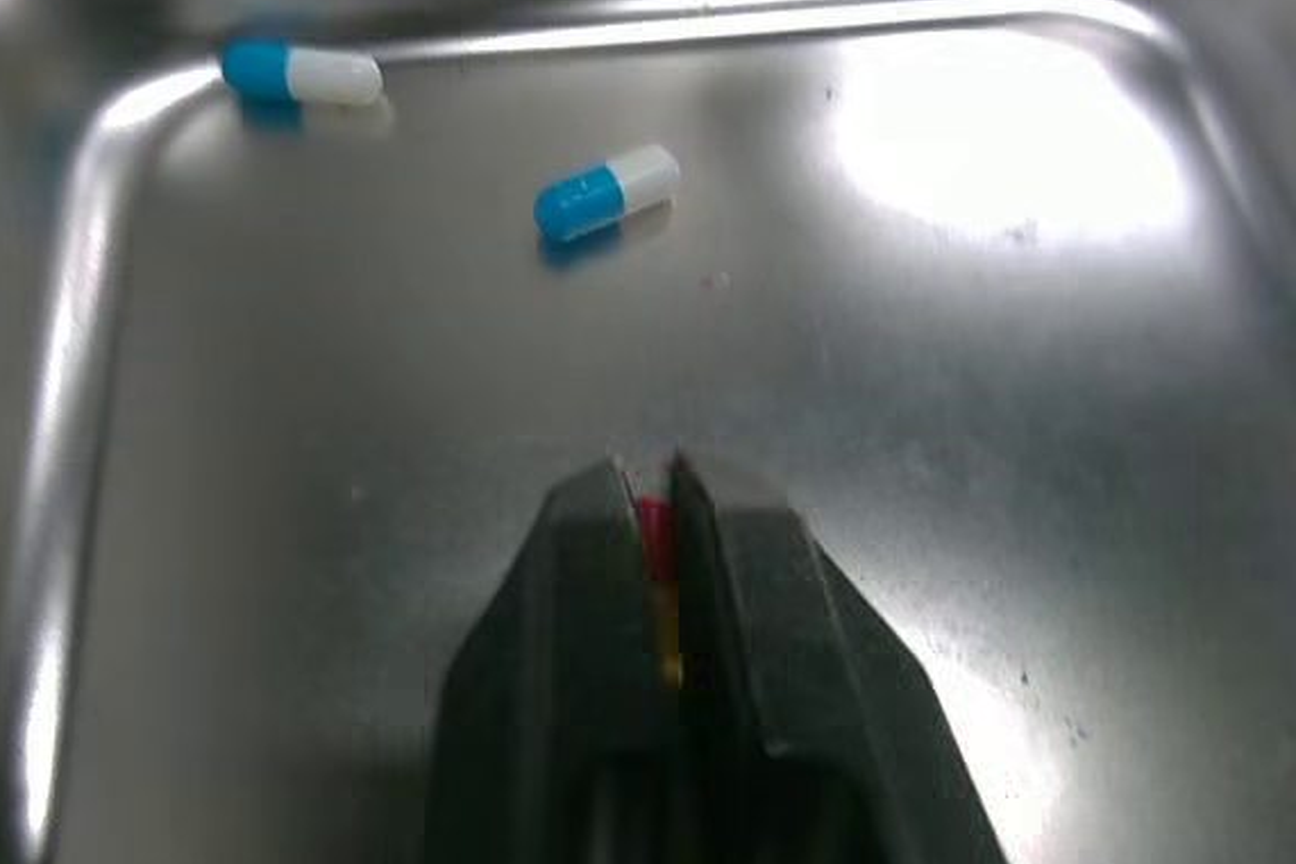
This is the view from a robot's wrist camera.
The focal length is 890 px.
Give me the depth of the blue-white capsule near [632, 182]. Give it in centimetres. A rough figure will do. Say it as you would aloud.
Twelve centimetres.
